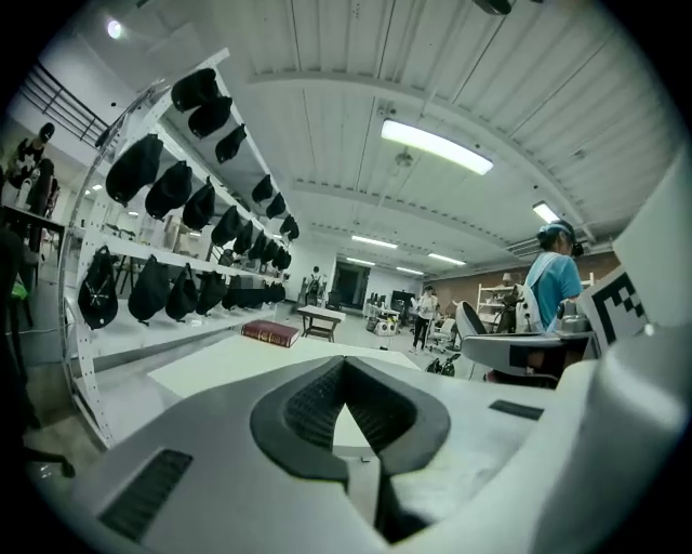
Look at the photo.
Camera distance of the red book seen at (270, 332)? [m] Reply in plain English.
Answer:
0.61m, roughly.
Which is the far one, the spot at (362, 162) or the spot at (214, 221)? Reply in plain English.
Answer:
I'd go with the spot at (362, 162).
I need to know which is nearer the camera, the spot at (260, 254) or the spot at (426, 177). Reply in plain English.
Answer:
I'd say the spot at (260, 254).
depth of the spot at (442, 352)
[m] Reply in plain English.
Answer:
Somewhere near 3.32m.
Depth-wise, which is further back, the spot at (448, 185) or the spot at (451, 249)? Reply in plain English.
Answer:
The farther one is the spot at (451, 249).
